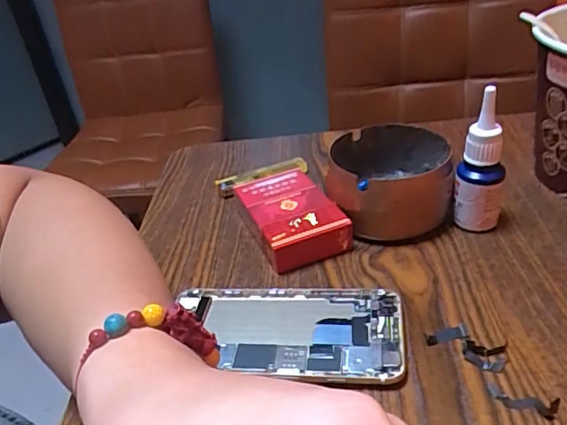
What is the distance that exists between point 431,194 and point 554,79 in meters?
0.109

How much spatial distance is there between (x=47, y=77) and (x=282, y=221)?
1571mm

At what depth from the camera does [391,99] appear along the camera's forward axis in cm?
101.6

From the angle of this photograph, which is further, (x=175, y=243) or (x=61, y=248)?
(x=175, y=243)

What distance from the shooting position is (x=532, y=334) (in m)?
0.277

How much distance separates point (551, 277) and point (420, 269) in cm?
7.5

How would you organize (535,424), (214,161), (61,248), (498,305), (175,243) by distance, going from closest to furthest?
(535,424), (61,248), (498,305), (175,243), (214,161)

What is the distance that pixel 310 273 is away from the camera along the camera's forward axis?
33.7 centimetres

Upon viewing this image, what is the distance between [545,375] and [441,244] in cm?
11.3

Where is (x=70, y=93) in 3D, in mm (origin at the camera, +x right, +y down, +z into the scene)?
(-651, -364, 1582)

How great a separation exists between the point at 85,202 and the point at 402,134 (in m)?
0.227

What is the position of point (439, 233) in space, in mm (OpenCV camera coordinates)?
(107, 15, 355)

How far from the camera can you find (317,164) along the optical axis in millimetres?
454

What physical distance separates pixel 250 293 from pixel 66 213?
12.0 cm

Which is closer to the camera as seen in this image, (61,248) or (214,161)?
(61,248)

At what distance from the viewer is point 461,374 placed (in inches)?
10.19

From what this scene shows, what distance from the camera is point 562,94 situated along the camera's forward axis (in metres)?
0.339

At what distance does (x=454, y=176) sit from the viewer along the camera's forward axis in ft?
1.134

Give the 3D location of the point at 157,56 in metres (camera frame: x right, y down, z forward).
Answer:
(-0.312, -0.387, 1.294)

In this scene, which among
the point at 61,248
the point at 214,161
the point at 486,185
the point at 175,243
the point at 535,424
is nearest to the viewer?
the point at 535,424

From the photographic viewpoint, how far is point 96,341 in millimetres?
177

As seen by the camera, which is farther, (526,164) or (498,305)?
(526,164)

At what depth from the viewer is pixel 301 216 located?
345 mm
